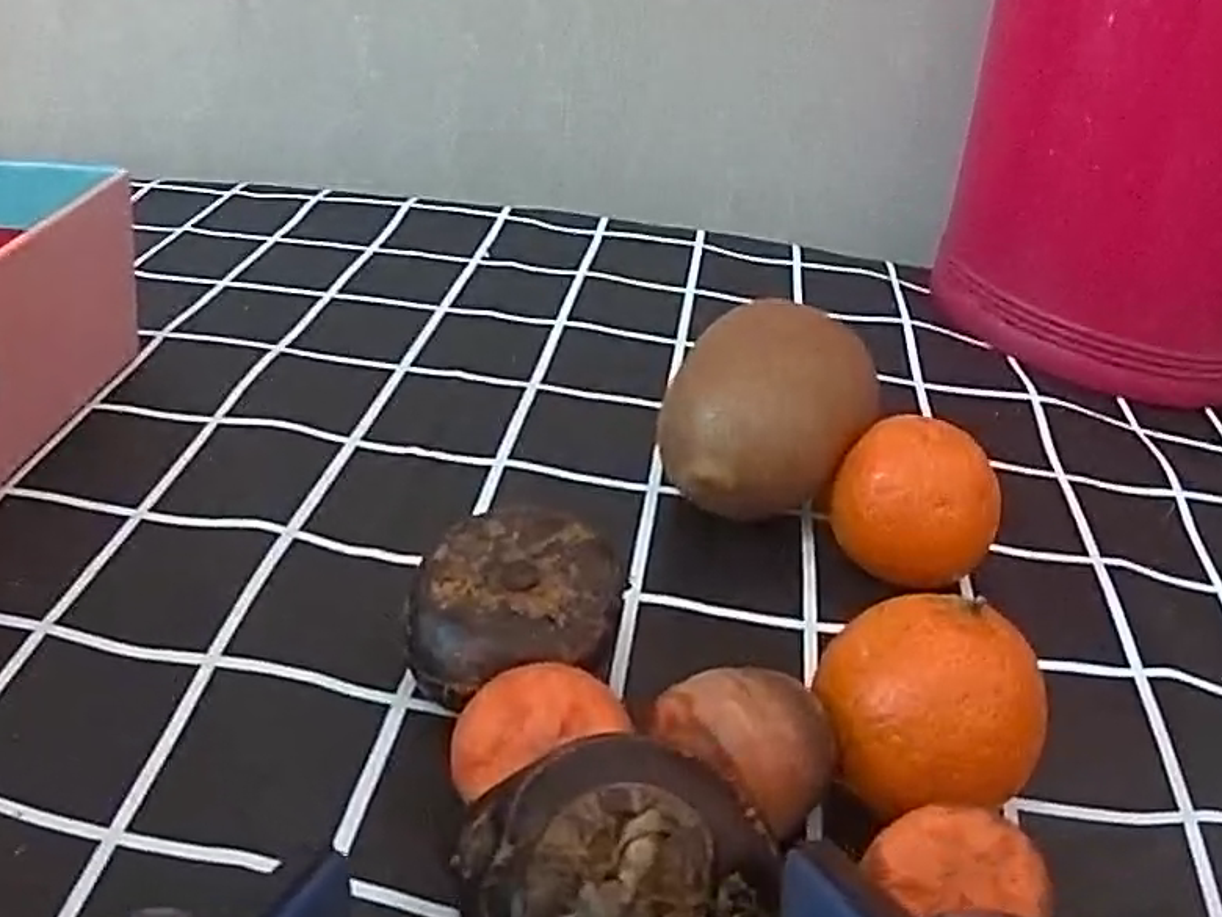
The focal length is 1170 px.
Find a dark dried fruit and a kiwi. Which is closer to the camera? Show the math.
Dark dried fruit: pixel (619, 883), depth ≈ 14.8 cm
Kiwi: pixel (768, 408), depth ≈ 25.7 cm
Comparison: 14.8 < 25.7
Answer: dark dried fruit
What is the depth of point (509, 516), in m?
0.222
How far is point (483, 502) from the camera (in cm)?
27.6
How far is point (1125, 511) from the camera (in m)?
0.303
